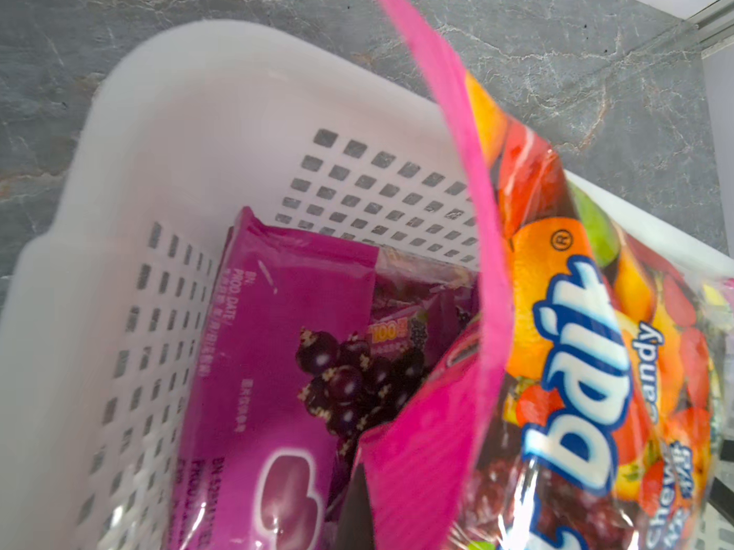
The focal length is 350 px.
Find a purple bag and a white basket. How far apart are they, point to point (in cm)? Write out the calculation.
Purple bag: at (293, 289), depth: about 11.9 cm
White basket: at (234, 118), depth: about 10.1 cm
Difference in the image plane: about 4.8 cm
Depth difference = 11.9 - 10.1 = 1.8 cm
Distance = sqrt(difference in the image plane^2 + depth difference^2) = sqrt(4.8^2 + 1.8^2) = 5.1 cm
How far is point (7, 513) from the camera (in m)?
0.067
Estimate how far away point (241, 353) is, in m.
0.113
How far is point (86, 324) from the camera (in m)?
0.073
